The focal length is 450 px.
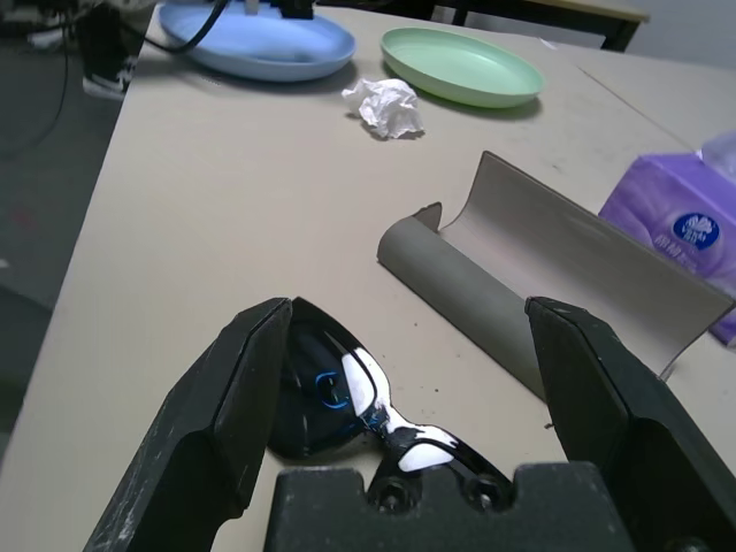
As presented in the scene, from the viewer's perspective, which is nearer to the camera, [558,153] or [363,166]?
[363,166]

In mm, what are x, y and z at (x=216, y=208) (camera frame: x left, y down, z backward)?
(85, -39, -264)

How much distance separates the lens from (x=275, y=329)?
112 millimetres

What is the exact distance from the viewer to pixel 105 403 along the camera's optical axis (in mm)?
169

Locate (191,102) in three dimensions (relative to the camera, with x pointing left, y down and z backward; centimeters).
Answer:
(13.4, -13.5, -35.2)

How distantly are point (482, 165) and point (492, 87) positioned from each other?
27.8 centimetres

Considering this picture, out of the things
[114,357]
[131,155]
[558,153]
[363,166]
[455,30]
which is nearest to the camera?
[114,357]

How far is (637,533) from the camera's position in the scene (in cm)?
7.8

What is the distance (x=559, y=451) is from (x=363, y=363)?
94 millimetres

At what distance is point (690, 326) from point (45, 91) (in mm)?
1980

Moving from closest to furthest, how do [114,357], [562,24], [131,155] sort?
[114,357] → [131,155] → [562,24]

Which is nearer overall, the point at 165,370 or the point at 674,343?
the point at 165,370

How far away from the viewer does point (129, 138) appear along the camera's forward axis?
0.296 meters

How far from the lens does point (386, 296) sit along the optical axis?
24.3 cm

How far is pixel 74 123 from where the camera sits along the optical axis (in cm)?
147.5

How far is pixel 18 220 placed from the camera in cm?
112.7

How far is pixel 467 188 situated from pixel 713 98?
64.6 centimetres

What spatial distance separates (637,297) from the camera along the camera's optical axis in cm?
24.5

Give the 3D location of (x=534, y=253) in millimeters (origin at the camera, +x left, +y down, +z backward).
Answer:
(-106, -14, -280)

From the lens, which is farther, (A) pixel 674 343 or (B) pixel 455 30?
(B) pixel 455 30

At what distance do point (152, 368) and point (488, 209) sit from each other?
215mm

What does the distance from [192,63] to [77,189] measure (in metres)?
1.071

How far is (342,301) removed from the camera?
0.763 feet
